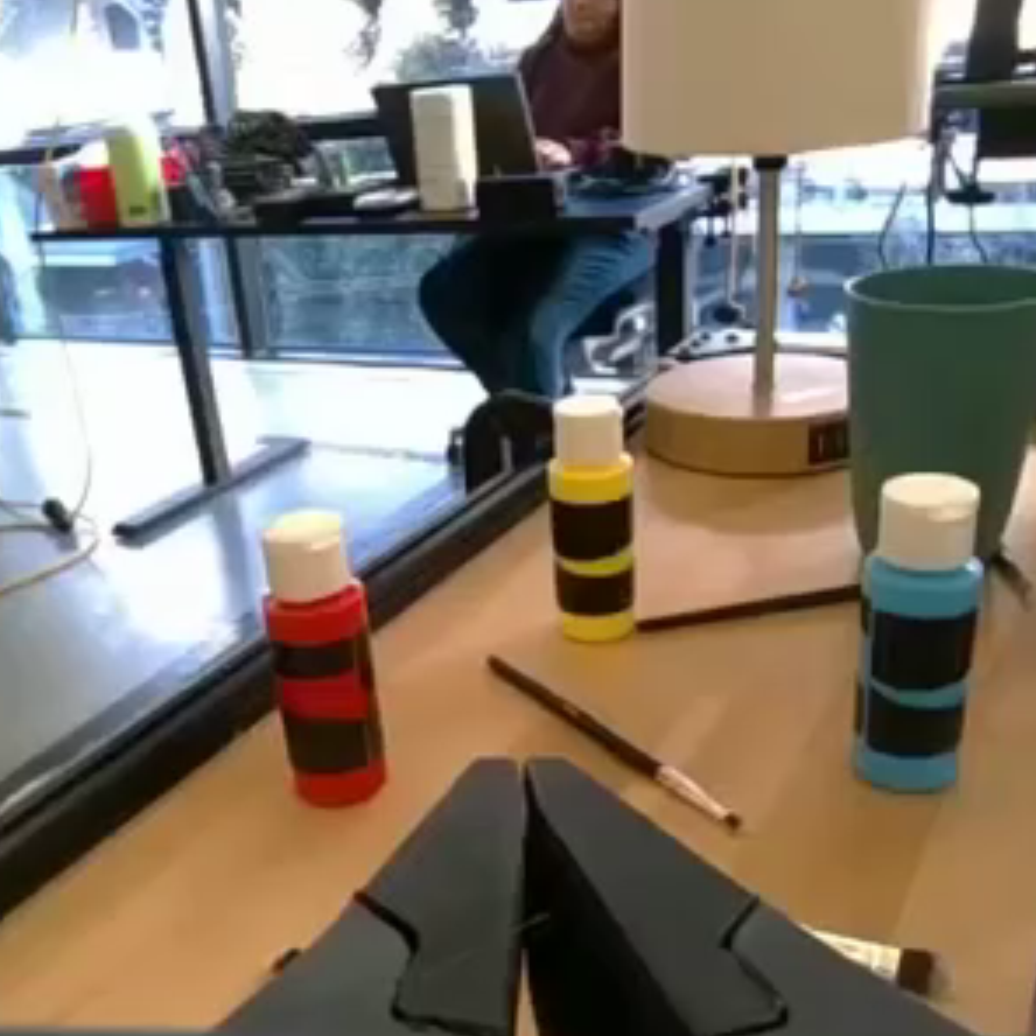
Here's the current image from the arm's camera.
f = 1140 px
Operator: How long is the red paint bottle at (313, 610) please?
Robot: 10.4 centimetres
Operator: how wide the red paint bottle at (313, 610) is?
Robot: 3.1 centimetres
Operator: Which of the two, the red paint bottle at (313, 610) or the yellow bottle at (593, 470), is further from the camera?
Robot: The yellow bottle
